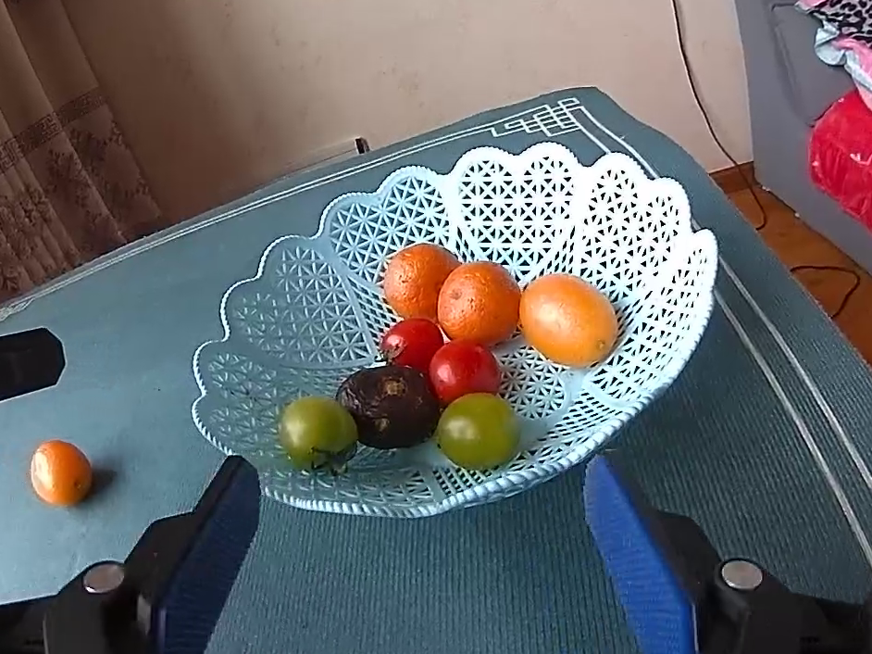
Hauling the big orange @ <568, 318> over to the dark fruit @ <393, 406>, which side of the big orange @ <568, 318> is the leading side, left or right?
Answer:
left
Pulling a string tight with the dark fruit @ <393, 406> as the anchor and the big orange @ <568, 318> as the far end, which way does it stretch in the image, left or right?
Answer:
right
